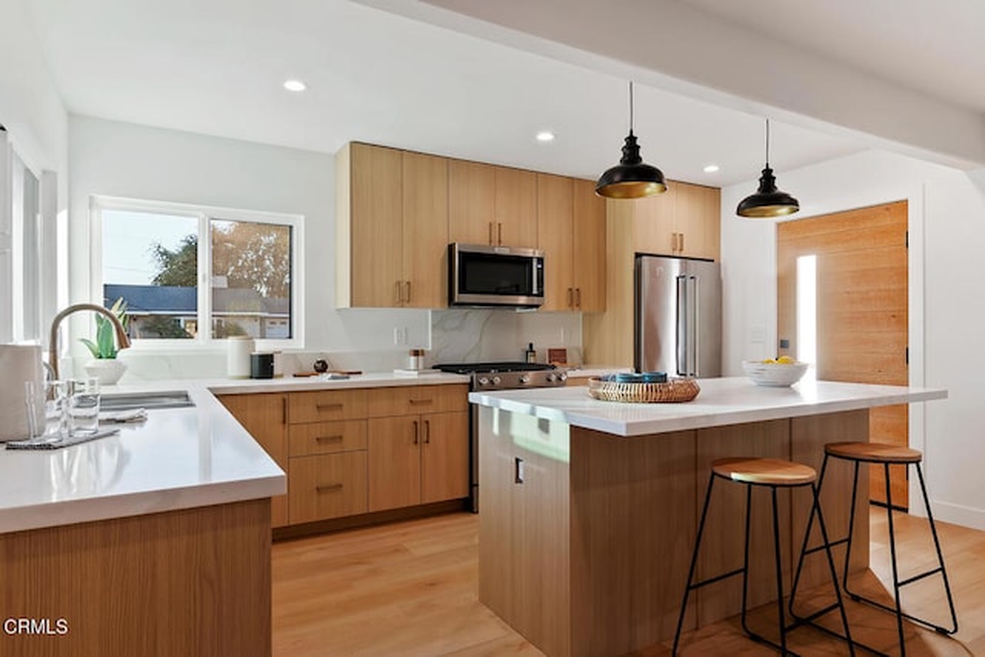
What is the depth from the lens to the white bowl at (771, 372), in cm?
284.0
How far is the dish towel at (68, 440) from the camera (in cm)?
142.5
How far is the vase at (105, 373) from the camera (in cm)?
313.5
